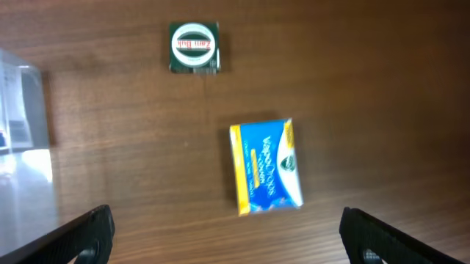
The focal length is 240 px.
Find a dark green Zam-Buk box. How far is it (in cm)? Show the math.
Position in the image: (194, 58)
Opposite edges: (194, 23), (194, 72)
Size in pixels = 72 − 23 = 49 px
True size ≈ 6.5 cm
Distance from the camera = focal length × true size ÷ size in pixels = 240 × 6.5 ÷ 49 = 31.8 cm
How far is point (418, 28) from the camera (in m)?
0.362
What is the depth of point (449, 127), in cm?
35.3
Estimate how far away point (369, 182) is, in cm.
34.0
